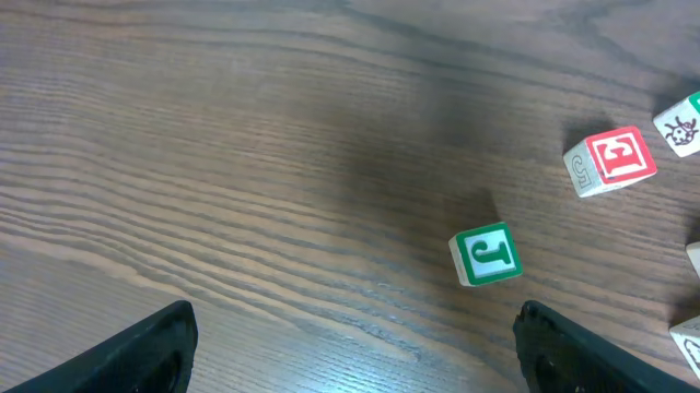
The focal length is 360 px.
Q: Would turning the camera to the left make the red-lettered block at [608, 162] drift toward the edge of the frame?
A: yes
Q: Along the image's horizontal, which way should someone push the green block at [482, 246] to move it toward the red-lettered block at [608, 162], left or right?
A: right
Q: Moving the green block at [482, 246] the least distance sideways to touch a side border, which border, right or left, would it touch?
A: right
